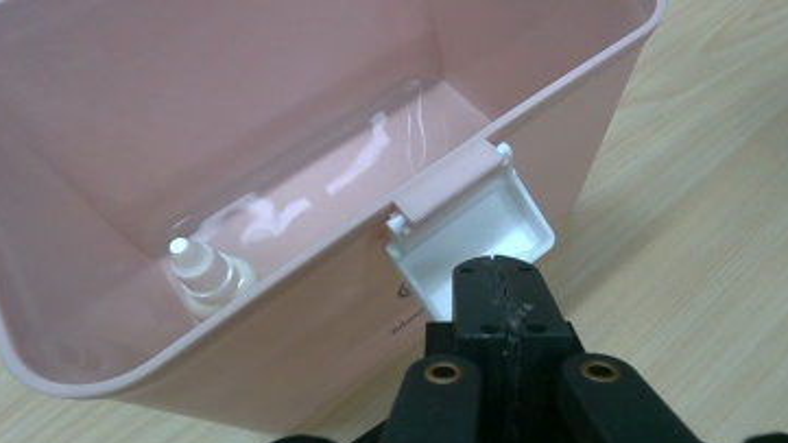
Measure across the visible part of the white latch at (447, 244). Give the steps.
Actual span: about 4.6 cm
Edges: (401, 274), (528, 192)
Apparent span = sqrt((528 - 401)^2 + (274 - 192)^2) = 151 px
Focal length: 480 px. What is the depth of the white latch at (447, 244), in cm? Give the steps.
Distance from the camera = focal length * actual span / apparent span = 480 * 4.6 / 151 = 14.6 cm
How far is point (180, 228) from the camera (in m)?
0.266
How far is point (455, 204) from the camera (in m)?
0.130
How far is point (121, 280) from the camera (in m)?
0.201
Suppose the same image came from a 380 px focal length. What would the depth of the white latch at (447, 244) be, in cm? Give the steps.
Distance from the camera = focal length * actual span / apparent span = 380 * 4.6 / 151 = 11.6 cm
